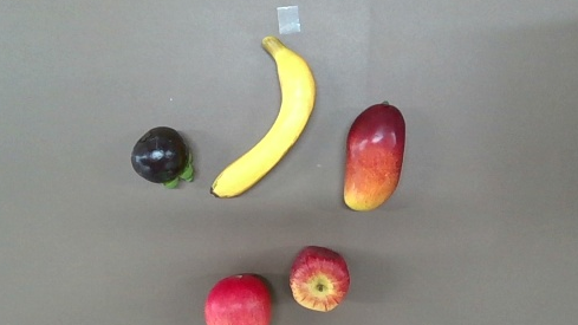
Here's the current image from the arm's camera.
Q: Find the depth of the banana at (293, 112).
A: 500 millimeters
Q: The apple at (320, 278) — how wide is it in reality?
A: 65 millimeters
Q: How far away does the apple at (320, 278) sit from the point where this was shot?
A: 495 millimeters
